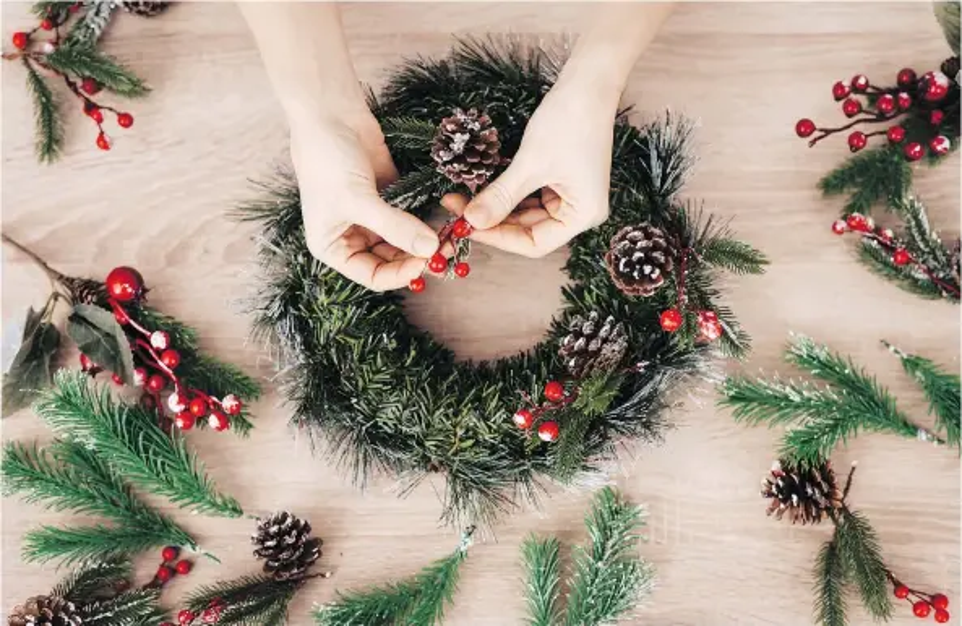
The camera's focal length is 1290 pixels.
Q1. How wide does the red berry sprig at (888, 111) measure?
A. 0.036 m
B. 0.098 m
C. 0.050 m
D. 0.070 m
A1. D. 0.070 m

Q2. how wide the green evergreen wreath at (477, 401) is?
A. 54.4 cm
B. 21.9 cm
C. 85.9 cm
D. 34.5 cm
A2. D. 34.5 cm

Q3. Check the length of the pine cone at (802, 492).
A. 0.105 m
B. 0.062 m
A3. B. 0.062 m

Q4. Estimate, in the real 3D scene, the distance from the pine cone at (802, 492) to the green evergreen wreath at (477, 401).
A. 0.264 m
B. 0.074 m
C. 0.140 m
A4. A. 0.264 m

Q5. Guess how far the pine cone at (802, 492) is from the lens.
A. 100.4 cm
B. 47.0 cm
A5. A. 100.4 cm

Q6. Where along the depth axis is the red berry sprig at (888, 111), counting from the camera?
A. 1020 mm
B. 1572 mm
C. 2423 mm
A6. A. 1020 mm

